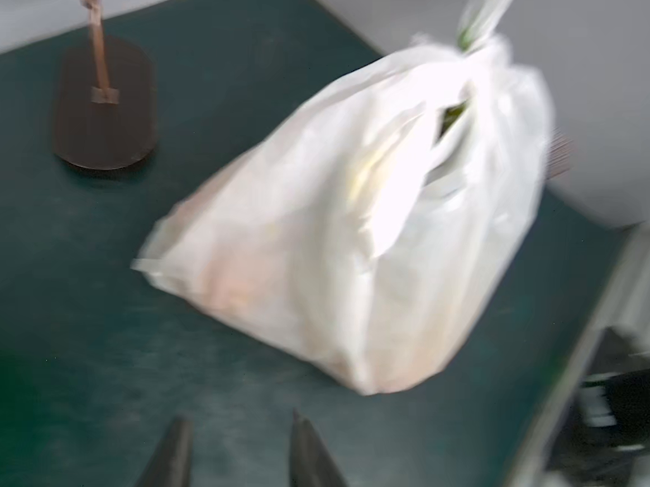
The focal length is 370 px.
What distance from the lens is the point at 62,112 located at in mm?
377

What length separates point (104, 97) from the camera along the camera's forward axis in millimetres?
401

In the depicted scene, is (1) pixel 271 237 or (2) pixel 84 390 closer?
(1) pixel 271 237

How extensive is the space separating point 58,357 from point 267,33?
525mm

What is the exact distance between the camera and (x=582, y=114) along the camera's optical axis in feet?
2.008

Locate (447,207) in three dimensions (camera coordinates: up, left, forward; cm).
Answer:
(2.1, -6.9, 24.6)

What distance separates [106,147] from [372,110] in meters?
0.313

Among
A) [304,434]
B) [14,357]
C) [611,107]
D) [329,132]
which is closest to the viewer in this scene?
[304,434]

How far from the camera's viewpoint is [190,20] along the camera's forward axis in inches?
21.43

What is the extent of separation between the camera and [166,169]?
41.1 centimetres

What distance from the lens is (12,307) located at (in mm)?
291

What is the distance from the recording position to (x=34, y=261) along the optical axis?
0.315 metres

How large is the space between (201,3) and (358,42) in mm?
269

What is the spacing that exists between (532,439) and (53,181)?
54.5cm

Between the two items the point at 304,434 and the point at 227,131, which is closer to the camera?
the point at 304,434

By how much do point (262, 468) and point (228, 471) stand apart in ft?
0.094

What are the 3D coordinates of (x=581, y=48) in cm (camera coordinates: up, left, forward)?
(24.2, -32.6, 57.2)

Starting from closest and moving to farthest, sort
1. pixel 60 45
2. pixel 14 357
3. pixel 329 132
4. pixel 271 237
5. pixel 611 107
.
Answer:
1. pixel 329 132
2. pixel 271 237
3. pixel 14 357
4. pixel 60 45
5. pixel 611 107

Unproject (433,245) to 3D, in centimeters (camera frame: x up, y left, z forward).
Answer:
(0.0, -6.4, 25.7)

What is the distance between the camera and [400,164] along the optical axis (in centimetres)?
22.3

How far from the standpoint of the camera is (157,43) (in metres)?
0.500

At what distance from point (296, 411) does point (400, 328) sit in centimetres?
13.1

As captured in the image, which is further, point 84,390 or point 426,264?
point 84,390
